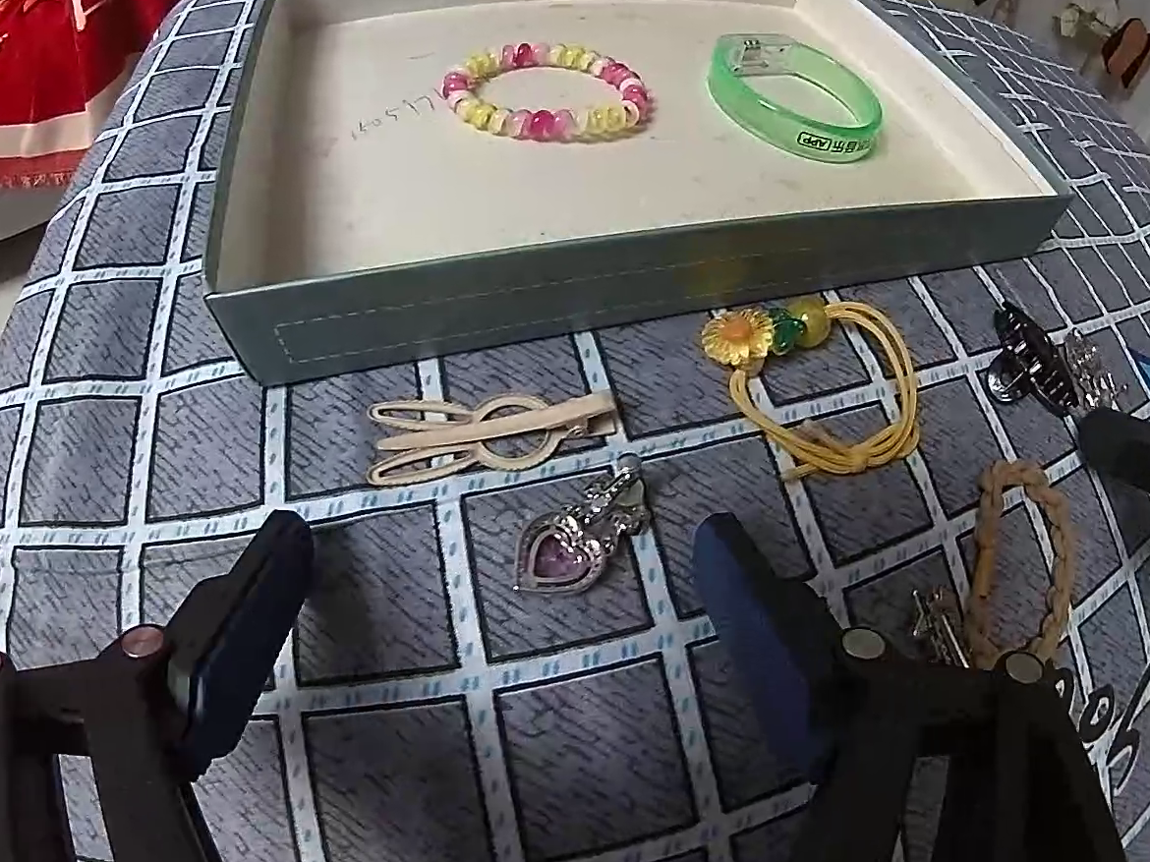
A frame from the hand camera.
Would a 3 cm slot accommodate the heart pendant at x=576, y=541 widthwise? Yes.
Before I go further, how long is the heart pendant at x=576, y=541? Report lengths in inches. 1.3 in.
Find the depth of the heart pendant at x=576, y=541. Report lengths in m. 0.118 m.
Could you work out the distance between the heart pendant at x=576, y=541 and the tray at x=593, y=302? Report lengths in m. 0.056 m.
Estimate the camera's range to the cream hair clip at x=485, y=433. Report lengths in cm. 13.3 cm.
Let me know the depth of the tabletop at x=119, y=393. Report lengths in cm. 14.3 cm.
